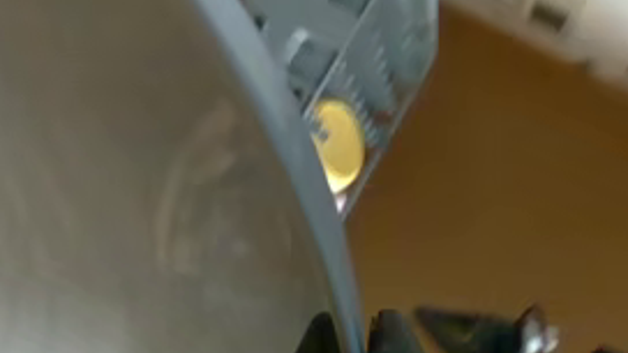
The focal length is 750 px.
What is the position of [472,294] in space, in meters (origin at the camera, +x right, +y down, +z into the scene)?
(0.231, 0.169, 1.101)

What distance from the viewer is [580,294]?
3.554 feet

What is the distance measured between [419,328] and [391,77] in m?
0.35

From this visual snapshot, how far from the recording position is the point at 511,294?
1094mm

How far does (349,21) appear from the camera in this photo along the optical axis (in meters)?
0.60

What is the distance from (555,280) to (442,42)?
0.41 meters

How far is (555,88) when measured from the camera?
45.10 inches

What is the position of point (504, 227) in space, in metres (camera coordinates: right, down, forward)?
(0.284, 0.074, 1.113)

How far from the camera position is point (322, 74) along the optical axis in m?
0.61

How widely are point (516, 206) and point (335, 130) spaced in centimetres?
42.1

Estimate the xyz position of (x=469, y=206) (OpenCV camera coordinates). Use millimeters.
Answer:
(235, 44, 1125)

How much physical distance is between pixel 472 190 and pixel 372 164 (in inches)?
6.12

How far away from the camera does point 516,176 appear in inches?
44.32

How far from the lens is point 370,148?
3.508 ft

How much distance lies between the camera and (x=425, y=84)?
1190mm

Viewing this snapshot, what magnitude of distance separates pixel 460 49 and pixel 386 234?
0.32 meters

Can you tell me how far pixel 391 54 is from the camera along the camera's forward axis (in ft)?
2.98
